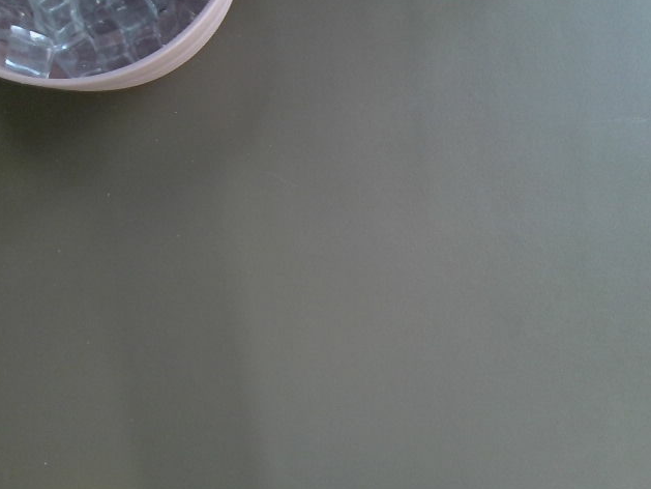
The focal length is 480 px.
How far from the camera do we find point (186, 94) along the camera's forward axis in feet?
1.126

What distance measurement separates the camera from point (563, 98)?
349 mm

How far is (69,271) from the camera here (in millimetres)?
346

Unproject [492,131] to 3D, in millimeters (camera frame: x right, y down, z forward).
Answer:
(122, -83, 349)

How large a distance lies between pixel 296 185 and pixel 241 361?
0.134 metres

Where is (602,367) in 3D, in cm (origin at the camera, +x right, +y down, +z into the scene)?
(20.8, 9.2, 35.7)

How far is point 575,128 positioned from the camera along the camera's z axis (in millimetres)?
350

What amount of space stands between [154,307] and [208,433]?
0.101 m

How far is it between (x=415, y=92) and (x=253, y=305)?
19.4 cm

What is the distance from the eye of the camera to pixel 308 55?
34.4cm

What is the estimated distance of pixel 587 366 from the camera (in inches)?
14.05

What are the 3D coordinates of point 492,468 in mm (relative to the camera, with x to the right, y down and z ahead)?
(125, 168, 358)

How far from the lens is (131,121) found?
1.126 feet

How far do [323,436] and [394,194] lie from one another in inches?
7.34

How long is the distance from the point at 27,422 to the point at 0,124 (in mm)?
216

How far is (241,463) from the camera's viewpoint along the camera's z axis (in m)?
0.354

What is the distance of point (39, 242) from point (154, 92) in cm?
13.6

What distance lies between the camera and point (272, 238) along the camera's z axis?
1.143ft
